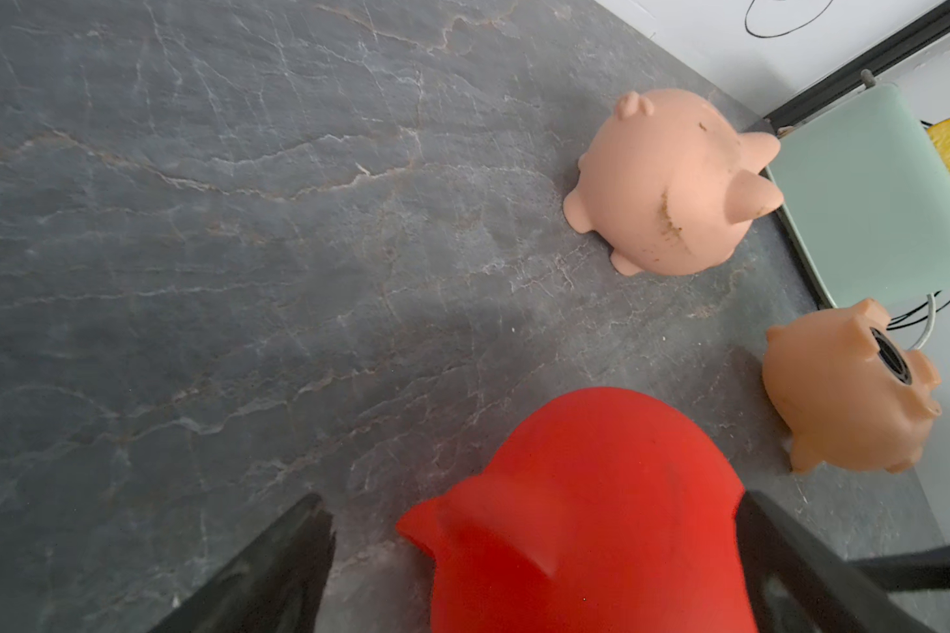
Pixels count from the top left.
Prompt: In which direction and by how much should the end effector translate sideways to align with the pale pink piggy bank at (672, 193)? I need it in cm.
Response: Right 8.0cm

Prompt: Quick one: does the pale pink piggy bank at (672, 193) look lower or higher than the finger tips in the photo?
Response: Higher

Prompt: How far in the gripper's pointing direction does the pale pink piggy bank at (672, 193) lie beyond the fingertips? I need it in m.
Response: 0.173m

